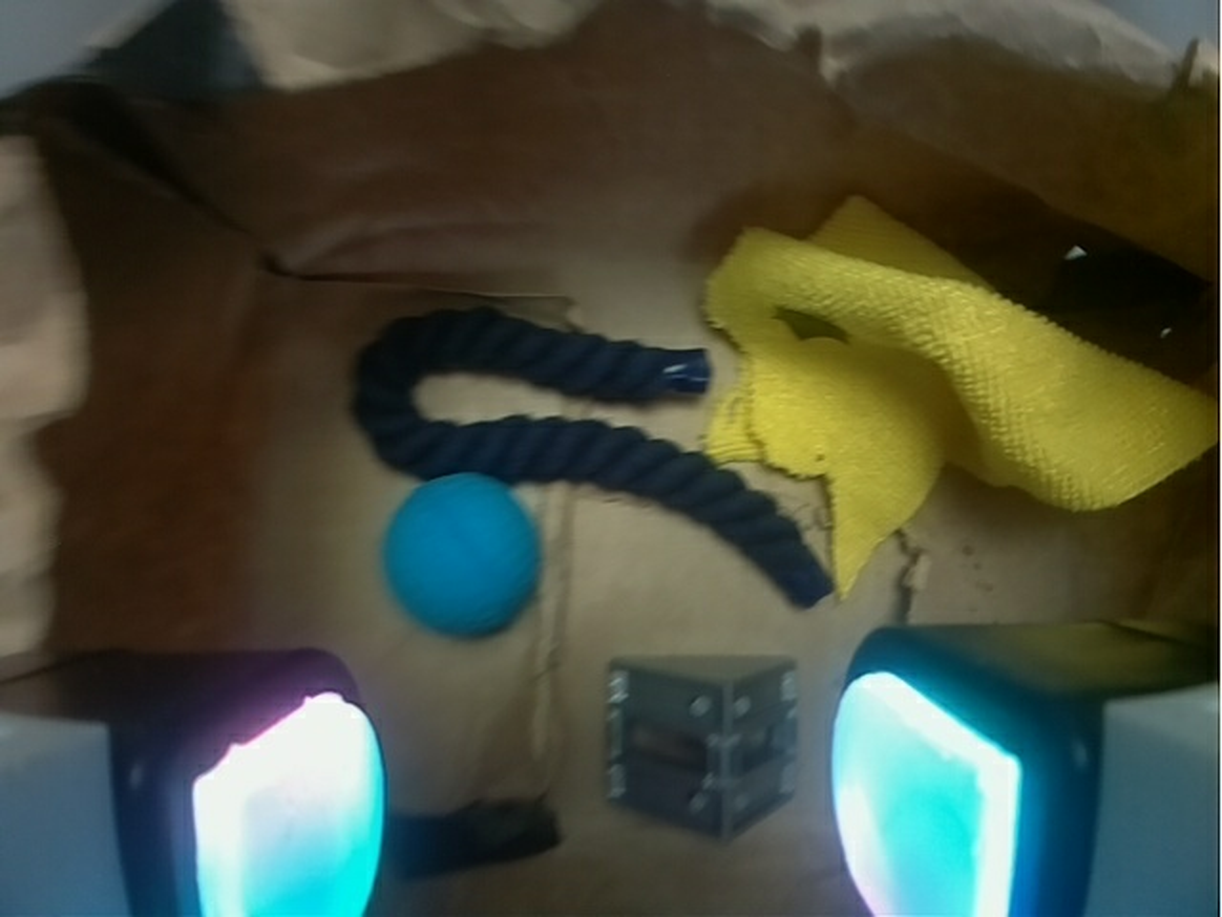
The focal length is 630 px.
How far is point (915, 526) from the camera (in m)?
0.228
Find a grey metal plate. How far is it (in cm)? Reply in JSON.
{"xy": [697, 742], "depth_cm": 19.5}
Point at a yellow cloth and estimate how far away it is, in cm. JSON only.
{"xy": [917, 392], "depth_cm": 20.4}
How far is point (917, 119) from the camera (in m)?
0.159
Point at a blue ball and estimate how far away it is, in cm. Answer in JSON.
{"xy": [461, 554], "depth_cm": 19.0}
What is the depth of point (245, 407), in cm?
21.9
